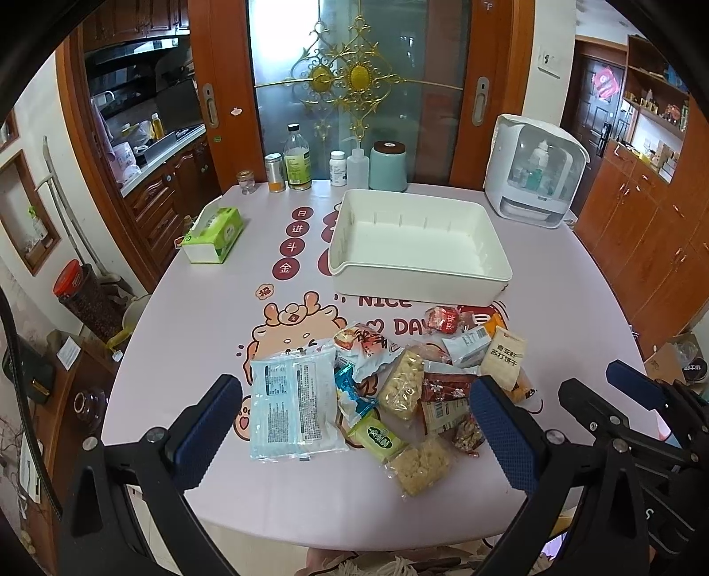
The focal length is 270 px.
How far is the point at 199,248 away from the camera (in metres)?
0.51

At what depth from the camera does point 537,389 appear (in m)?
0.36

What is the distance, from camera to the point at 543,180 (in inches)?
21.93

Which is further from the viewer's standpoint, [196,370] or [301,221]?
[301,221]

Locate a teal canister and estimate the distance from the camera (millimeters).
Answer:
(389,166), 654 millimeters

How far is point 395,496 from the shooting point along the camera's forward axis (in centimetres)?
27.6

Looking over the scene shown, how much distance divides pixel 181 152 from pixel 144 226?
0.60 meters

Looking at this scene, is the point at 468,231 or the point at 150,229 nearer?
the point at 468,231

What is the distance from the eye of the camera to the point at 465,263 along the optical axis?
54.3 cm

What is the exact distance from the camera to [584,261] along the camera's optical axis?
571 millimetres

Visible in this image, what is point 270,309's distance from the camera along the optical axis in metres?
0.46

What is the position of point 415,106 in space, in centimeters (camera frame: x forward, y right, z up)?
(62.2, 18.1, 55.5)

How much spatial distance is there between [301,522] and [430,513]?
16.1 cm

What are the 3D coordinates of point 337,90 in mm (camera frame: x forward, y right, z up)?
(594, -41, 584)

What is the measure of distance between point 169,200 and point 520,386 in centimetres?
182.7

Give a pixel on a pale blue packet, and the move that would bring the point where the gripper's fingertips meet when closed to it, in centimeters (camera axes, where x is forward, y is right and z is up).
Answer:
[293,399], offset (20.0, -7.7, -9.3)

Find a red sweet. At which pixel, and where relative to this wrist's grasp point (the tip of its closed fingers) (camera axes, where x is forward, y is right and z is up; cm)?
(446, 321), offset (28.2, 14.8, 0.1)

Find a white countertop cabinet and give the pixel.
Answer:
[536,173]

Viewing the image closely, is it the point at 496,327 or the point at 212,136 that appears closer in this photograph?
the point at 496,327

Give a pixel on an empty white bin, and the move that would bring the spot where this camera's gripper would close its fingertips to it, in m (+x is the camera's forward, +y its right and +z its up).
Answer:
(421, 284), offset (0.301, 0.112, 0.061)

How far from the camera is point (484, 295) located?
0.43 meters

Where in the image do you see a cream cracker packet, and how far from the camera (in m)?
(503, 357), 0.343 m

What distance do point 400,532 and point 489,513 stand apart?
12.3 cm
